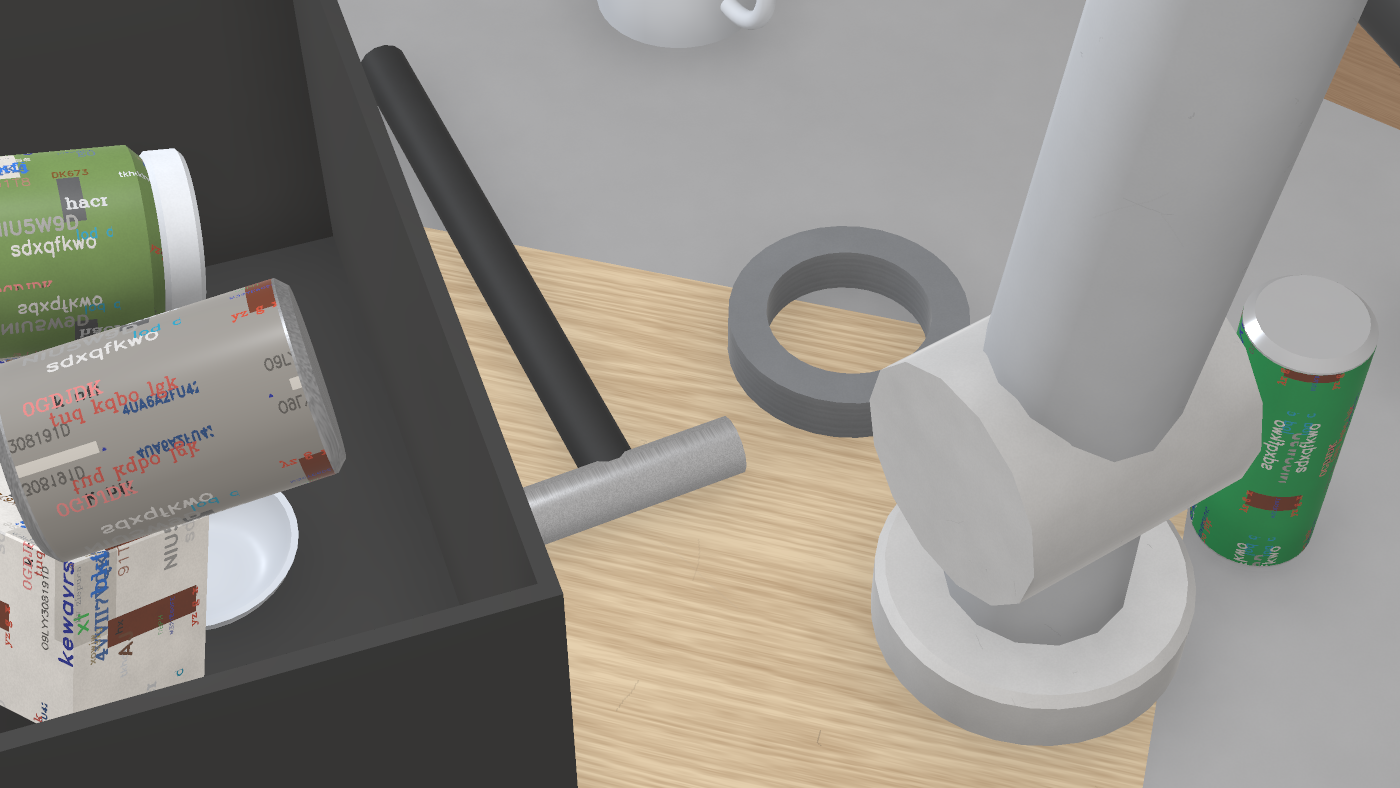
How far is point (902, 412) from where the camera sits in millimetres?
848

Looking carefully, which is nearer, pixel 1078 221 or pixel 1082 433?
pixel 1078 221

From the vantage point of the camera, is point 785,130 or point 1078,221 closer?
point 1078,221

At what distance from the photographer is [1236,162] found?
0.674m

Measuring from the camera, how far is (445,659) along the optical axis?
0.697 m

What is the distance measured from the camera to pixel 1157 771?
90.7cm

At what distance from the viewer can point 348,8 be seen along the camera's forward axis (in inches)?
47.88

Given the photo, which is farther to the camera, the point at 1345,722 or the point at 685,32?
the point at 685,32

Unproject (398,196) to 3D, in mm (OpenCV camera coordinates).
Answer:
(-108, -71, 806)

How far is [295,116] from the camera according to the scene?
1036 mm

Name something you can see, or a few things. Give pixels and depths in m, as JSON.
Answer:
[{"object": "hammer", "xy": [542, 340], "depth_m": 1.024}]

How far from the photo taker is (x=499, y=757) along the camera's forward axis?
29.46 inches

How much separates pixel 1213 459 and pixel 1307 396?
2.77 inches

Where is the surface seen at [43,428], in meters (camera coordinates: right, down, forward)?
(-0.224, 0.012, 0.770)

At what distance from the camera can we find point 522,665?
714mm

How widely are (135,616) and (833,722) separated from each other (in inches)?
11.07

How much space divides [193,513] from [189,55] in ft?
0.901

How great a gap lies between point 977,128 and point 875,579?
31.7cm
